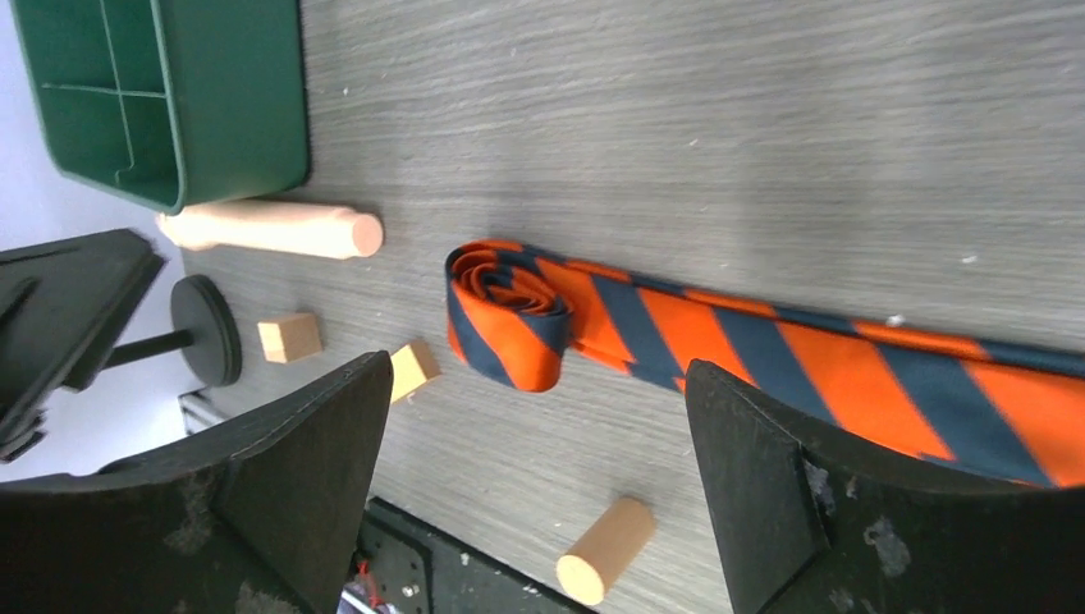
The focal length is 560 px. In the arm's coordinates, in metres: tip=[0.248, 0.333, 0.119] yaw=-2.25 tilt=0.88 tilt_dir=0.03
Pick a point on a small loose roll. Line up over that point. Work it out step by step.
Small loose roll: at (506, 311)
Spot straight below the gripper: (686, 302)
Error right in the image ≈ -0.063 m
Error up in the image ≈ -0.007 m
Image right, in the arm's axes = (cos(yaw), sin(yaw)) = (cos(-2.25), sin(-2.25)) = (-0.628, -0.778)
Image up, in the arm's axes = (-sin(yaw), cos(yaw)) = (0.778, -0.628)
Move = error right * image right + error up * image up = -0.063 * (-0.628, -0.778) + (-0.007) * (0.778, -0.628) = (0.034, 0.053) m
New position = tip + move = (0.248, 0.333) + (0.034, 0.053) = (0.282, 0.386) m
Length of the move = sqrt(0.034^2 + 0.053^2) = 0.063 m
Lined up to begin with (within 0.02 m)? 0.063 >= 0.02, so no
